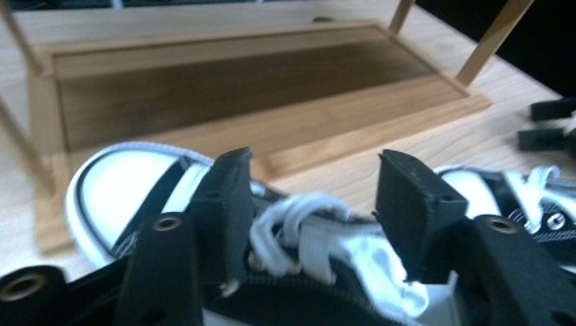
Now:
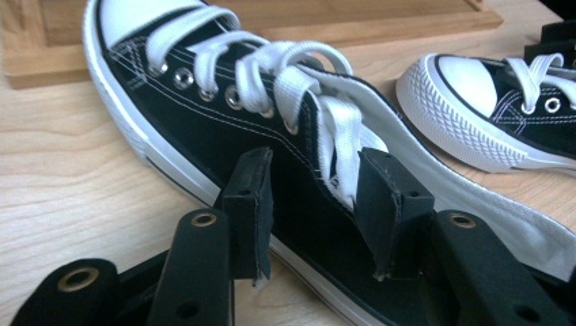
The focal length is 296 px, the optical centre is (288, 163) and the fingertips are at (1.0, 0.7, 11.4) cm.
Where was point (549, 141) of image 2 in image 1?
[560, 255]
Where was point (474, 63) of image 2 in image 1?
[474, 177]
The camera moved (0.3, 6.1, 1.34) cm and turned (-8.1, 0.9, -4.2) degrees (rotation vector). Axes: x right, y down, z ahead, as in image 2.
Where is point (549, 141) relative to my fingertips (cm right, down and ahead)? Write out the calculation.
Same point in image 1: (560, 255)
Lens distortion: small
With the camera's turn undone = (560, 255) rotated by (8.1, -0.9, 4.2) degrees = (536, 228)
Shift in y = 228 - 141 = 87 px
Pixels from centre = 228 - 163 = 65 px
Depth = (focal length * move down - pixels from centre * move ahead) / shift = (296 * 6.1 - 65 * 1.34) / 87 = (1805.6 - 87.1) / 87 = 1718.5 / 87 = 19.8 cm
Right of the camera ~ 17.7 cm
Down from the camera ~ -1.4 cm
From the fingertips = (right, down, depth) - fingertips = (17.7, -1.4, 19.8) - (1.0, 0.7, 11.4) = (16.7, -2.1, 8.4) cm
Would the fingertips close on that exact spot? no
